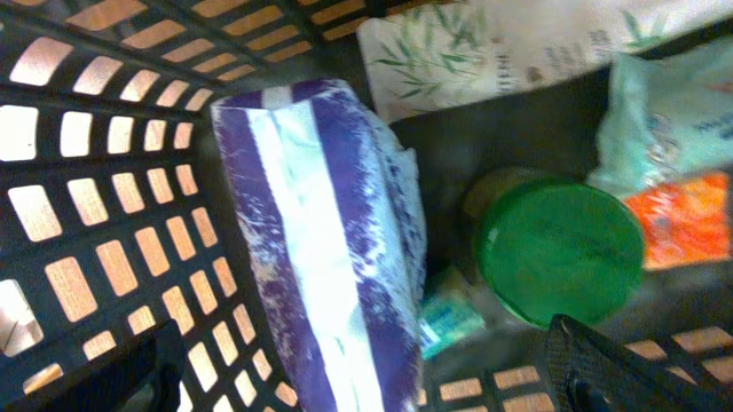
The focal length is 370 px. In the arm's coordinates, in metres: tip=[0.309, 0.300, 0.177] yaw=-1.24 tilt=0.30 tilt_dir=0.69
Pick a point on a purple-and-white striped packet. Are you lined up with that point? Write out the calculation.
Purple-and-white striped packet: at (326, 252)
Spot straight below the gripper: (377, 280)
Offset right in the picture: about -0.018 m
Offset up in the picture: about 0.010 m
Picture right, in the arm's axes = (cos(yaw), sin(yaw)) = (cos(-1.24), sin(-1.24)) = (0.325, -0.946)
Picture up, in the arm's axes = (-sin(yaw), cos(yaw)) = (0.946, 0.325)
Move = offset right * picture right + offset up * picture up = -0.018 * (0.325, -0.946) + 0.010 * (0.946, 0.325) = (0.004, 0.020) m
New position = tip + move = (0.309, 0.300) + (0.004, 0.020) = (0.313, 0.320) m
Distance to move = sqrt(0.004^2 + 0.020^2) = 0.02040 m
Lined up (within 0.02 m)? 0.02040 >= 0.02, so no
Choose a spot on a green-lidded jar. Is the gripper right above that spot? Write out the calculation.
Green-lidded jar: at (560, 254)
Spot straight below the gripper: (377, 280)
Offset right in the picture: about 0.077 m
Offset up in the picture: about 0.001 m
Picture right, in the arm's axes = (cos(yaw), sin(yaw)) = (cos(-1.24), sin(-1.24)) = (0.325, -0.946)
Picture up, in the arm's axes = (-sin(yaw), cos(yaw)) = (0.946, 0.325)
Move = offset right * picture right + offset up * picture up = 0.077 * (0.325, -0.946) + 0.001 * (0.946, 0.325) = (0.026, -0.073) m
New position = tip + move = (0.309, 0.300) + (0.026, -0.073) = (0.335, 0.227) m
Distance to move = sqrt(0.026^2 + (-0.073)^2) = 0.077 m
Lined up (within 0.02 m)? 0.077 >= 0.02, so no
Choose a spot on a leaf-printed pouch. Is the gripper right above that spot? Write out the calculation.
Leaf-printed pouch: at (504, 52)
Spot straight below the gripper: (377, 280)
Offset right in the picture: about 0.056 m
Offset up in the picture: about 0.093 m
Picture right, in the arm's axes = (cos(yaw), sin(yaw)) = (cos(-1.24), sin(-1.24)) = (0.325, -0.946)
Picture up, in the arm's axes = (-sin(yaw), cos(yaw)) = (0.946, 0.325)
Move = offset right * picture right + offset up * picture up = 0.056 * (0.325, -0.946) + 0.093 * (0.946, 0.325) = (0.106, -0.023) m
New position = tip + move = (0.309, 0.300) + (0.106, -0.023) = (0.415, 0.277) m
Distance to move = sqrt(0.106^2 + (-0.023)^2) = 0.108 m
Lined up (within 0.02 m)? 0.108 >= 0.02, so no
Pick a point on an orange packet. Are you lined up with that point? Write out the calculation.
Orange packet: at (686, 218)
Spot straight below the gripper: (377, 280)
Offset right in the picture: about 0.165 m
Offset up in the picture: about 0.009 m
Picture right, in the arm's axes = (cos(yaw), sin(yaw)) = (cos(-1.24), sin(-1.24)) = (0.325, -0.946)
Picture up, in the arm's axes = (-sin(yaw), cos(yaw)) = (0.946, 0.325)
Move = offset right * picture right + offset up * picture up = 0.165 * (0.325, -0.946) + 0.009 * (0.946, 0.325) = (0.062, -0.153) m
New position = tip + move = (0.309, 0.300) + (0.062, -0.153) = (0.371, 0.147) m
Distance to move = sqrt(0.062^2 + (-0.153)^2) = 0.165 m
Lined up (within 0.02 m)? 0.165 >= 0.02, so no
